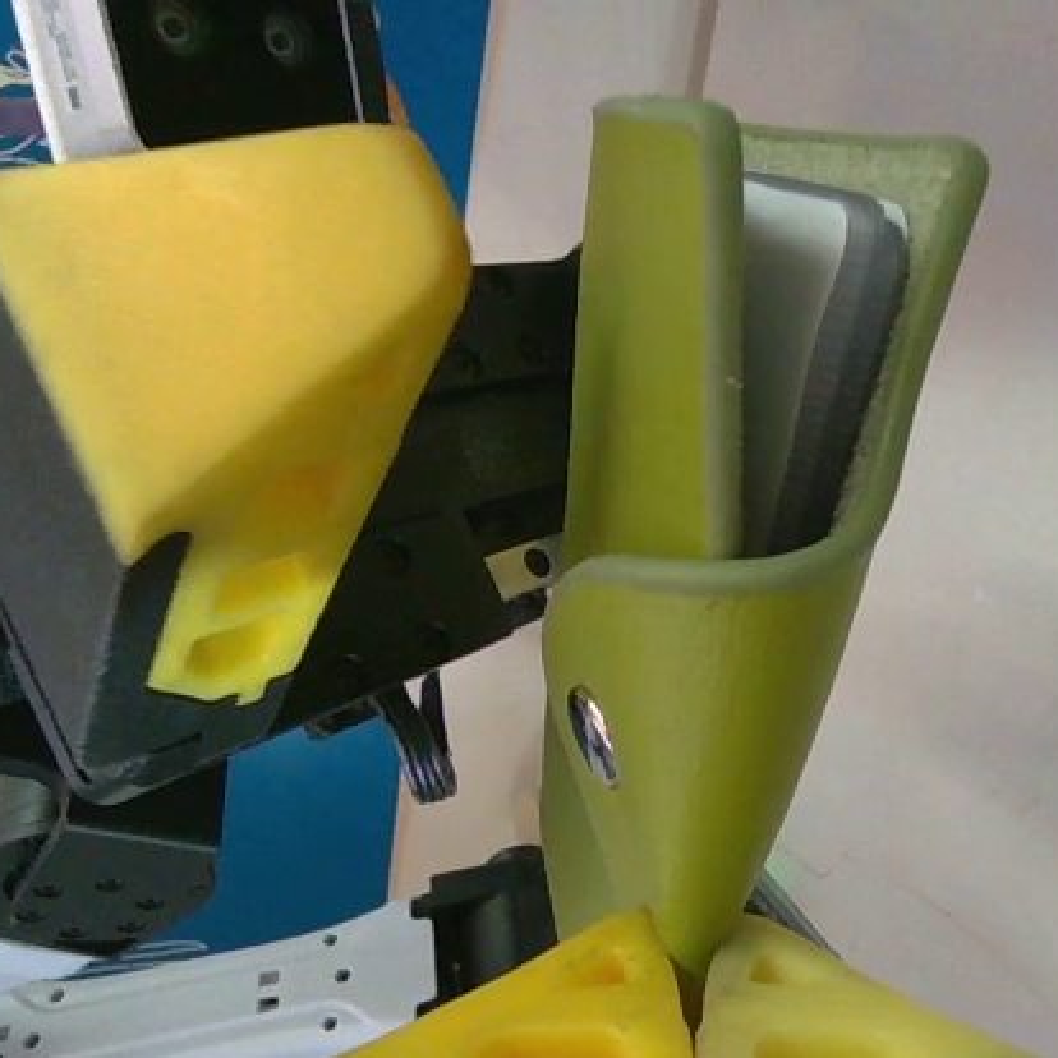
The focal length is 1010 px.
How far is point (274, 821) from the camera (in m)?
0.67
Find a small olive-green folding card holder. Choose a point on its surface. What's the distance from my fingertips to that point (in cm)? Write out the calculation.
Where the fingertips would meet: at (694, 972), depth ≈ 9.4 cm
Small olive-green folding card holder: at (693, 652), depth ≈ 7.2 cm
Ahead = object depth − fingertip depth = 7.2 − 9.4 = -2.2 cm
Right of the fingertips ≈ 0.0 cm
Down from the fingertips ≈ -3.1 cm
Straight-line distance = √(ahead² + right² + down²) = √((-2.2)² + 0.0² + (-3.1)²) = 3.8 cm
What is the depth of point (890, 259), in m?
0.07
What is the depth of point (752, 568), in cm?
6.8
